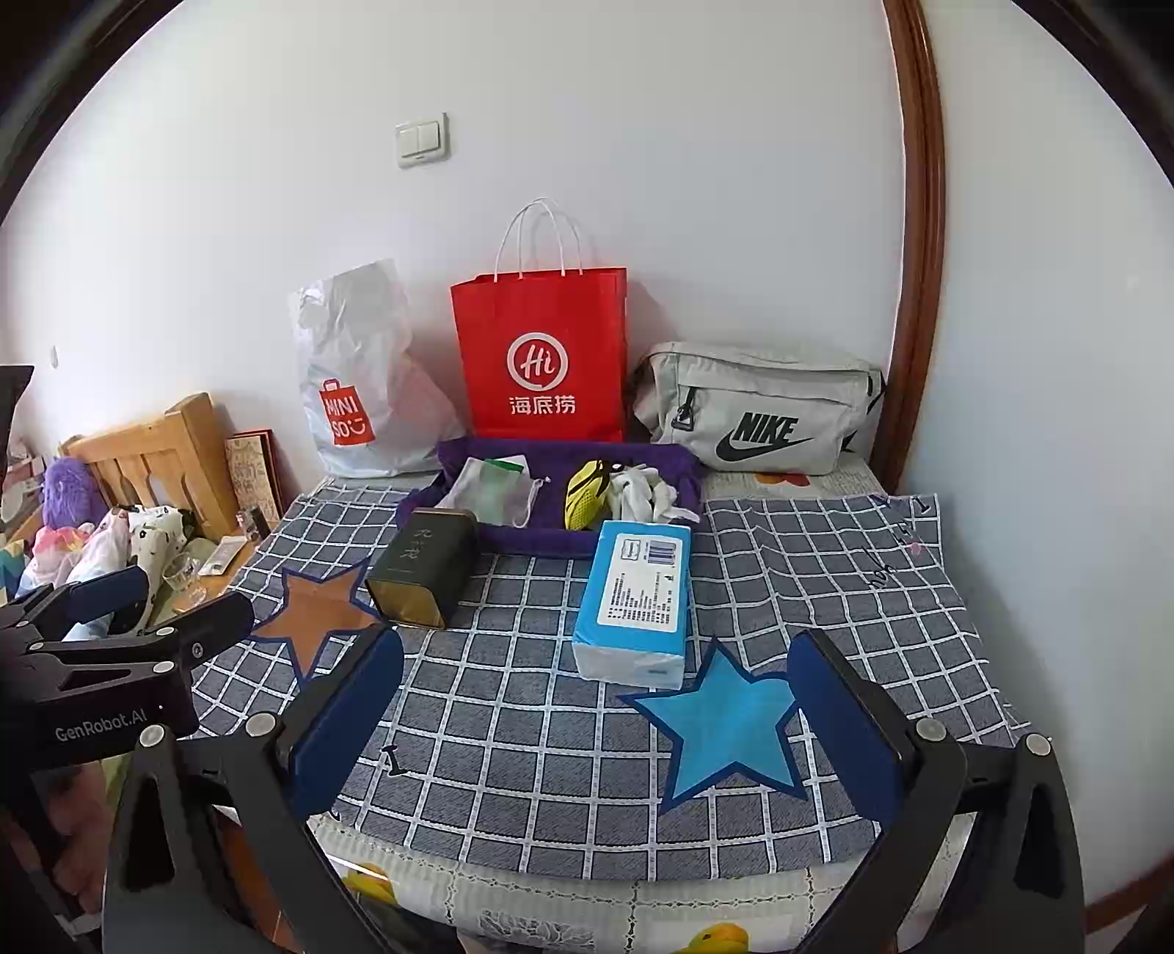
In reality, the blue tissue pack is 88 mm wide.
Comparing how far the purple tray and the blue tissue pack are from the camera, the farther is the purple tray.
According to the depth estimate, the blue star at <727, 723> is 320 mm from the camera.
